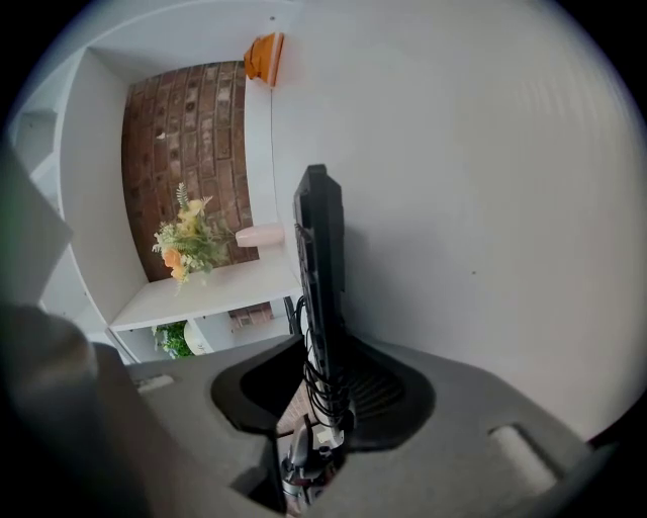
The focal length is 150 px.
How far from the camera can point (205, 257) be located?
0.914 feet

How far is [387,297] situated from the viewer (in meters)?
0.10

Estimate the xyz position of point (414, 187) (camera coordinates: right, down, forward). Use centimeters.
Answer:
(4.4, -3.5, 6.4)

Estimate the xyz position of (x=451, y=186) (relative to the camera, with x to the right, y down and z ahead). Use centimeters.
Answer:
(5.3, -3.0, 4.9)

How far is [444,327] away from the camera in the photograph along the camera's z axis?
6.1cm

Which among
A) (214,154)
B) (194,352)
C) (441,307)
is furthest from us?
(214,154)

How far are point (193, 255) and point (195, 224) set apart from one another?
0.243 ft

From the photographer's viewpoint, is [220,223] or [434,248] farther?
[220,223]

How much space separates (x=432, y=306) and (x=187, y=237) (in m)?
0.39

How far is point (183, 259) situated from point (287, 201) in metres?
0.24

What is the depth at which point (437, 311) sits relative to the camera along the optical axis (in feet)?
0.21

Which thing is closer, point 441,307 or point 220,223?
point 441,307

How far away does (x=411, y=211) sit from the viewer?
6.9 cm

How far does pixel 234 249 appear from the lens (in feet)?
1.72

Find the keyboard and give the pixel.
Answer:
[319,263]

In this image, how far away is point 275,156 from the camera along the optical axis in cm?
34.0

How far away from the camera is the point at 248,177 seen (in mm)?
395

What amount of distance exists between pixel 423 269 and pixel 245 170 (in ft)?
1.94
